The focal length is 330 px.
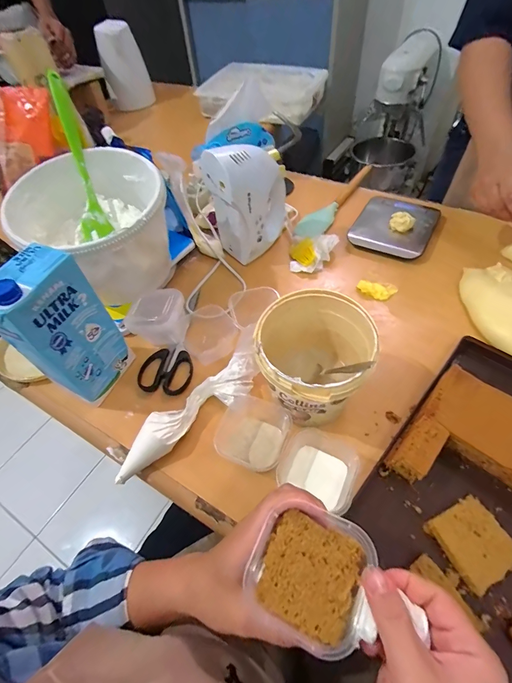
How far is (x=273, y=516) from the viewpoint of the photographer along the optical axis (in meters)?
0.244

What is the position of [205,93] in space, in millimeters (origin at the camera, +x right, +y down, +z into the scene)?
(-159, -779, 1024)

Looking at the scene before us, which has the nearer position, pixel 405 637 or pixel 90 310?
pixel 405 637

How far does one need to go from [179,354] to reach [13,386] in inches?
9.71

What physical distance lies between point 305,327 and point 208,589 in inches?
11.49

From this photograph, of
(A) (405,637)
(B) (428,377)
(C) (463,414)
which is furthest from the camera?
(B) (428,377)

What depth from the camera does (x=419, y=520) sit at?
0.343 meters

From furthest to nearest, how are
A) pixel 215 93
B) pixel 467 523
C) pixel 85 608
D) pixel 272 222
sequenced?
1. pixel 215 93
2. pixel 272 222
3. pixel 467 523
4. pixel 85 608

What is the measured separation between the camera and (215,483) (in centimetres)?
39.0

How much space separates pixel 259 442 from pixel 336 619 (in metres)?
0.206

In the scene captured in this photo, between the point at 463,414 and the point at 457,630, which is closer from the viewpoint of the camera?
the point at 457,630

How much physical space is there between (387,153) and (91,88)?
1.304 metres

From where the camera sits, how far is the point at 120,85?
1.189 meters

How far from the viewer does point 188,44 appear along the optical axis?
6.112 feet

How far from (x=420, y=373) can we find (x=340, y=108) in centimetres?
218.3

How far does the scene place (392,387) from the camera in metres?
0.437

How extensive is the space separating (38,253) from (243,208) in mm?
296

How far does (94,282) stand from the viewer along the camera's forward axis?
1.490 feet

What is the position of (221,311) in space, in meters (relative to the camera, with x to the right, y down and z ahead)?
(-0.053, -0.047, 0.506)

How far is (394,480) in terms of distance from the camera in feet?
1.200

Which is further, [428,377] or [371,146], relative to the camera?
[371,146]

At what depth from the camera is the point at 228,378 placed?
0.444m

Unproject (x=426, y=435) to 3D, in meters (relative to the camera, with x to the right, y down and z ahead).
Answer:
(0.184, 0.102, 0.354)
